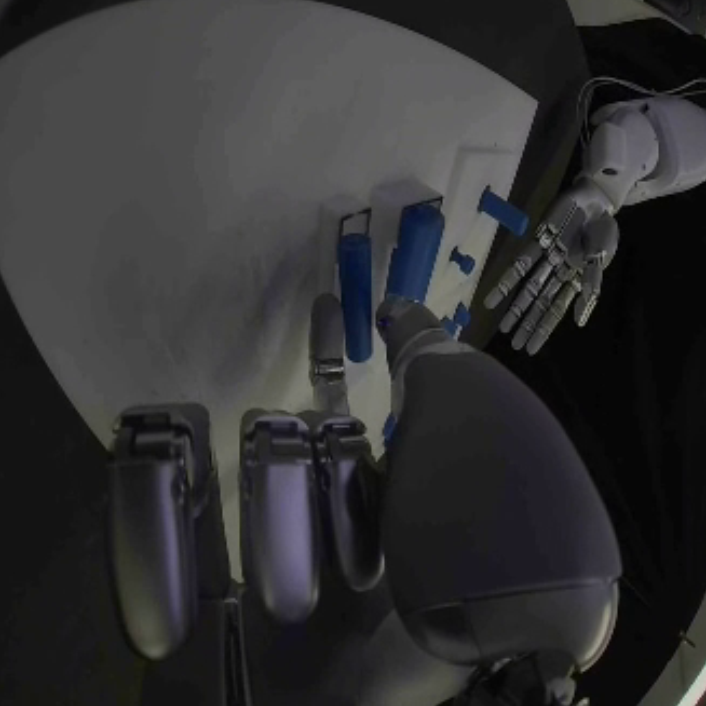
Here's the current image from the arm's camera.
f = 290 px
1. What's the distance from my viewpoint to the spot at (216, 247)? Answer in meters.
The estimated depth of the spot at (216, 247) from the camera is 0.102 meters.
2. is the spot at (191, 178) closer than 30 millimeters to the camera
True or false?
false
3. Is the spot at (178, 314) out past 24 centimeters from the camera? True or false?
false
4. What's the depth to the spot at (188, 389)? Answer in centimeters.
The camera is separated from the spot at (188, 389) by 12.0 centimeters.
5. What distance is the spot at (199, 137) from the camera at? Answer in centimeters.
From the lens, the spot at (199, 137) is about 7.7 centimeters away.
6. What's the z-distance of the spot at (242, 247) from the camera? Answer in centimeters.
The spot at (242, 247) has a depth from the camera of 11.0 centimeters.
